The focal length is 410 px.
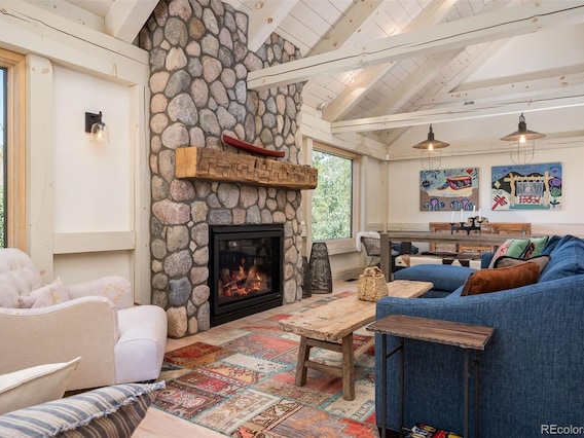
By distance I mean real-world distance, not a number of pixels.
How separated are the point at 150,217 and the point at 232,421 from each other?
6.88 feet

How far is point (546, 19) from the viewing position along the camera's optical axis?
2981 mm

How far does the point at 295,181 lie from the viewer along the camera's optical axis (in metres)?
4.72

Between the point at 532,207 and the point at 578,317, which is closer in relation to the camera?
the point at 578,317

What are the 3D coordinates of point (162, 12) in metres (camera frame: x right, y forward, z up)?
(-1.12, 3.56, 1.79)

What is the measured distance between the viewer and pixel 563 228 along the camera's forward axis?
23.3 ft

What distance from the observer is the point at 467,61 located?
283 inches

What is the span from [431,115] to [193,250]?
12.7 ft

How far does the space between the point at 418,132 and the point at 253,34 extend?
5.01m

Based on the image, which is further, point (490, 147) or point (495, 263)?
point (490, 147)

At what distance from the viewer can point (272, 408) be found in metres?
2.30

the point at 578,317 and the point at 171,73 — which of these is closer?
the point at 578,317

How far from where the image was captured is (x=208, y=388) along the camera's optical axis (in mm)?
2547

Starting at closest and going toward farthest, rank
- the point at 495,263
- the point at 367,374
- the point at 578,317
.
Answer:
the point at 578,317, the point at 367,374, the point at 495,263

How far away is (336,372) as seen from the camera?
2.57m

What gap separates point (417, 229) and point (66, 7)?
23.1 feet

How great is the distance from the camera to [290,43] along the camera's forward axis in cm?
497

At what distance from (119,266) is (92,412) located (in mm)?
3069

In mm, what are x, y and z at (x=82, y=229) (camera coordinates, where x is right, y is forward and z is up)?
(-1661, 3225, -86)

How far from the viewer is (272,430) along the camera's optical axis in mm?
2066

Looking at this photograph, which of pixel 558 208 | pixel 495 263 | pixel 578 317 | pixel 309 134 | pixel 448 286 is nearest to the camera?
pixel 578 317

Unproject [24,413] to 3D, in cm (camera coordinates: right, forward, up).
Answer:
(-43, 65, -31)

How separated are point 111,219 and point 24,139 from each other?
894mm
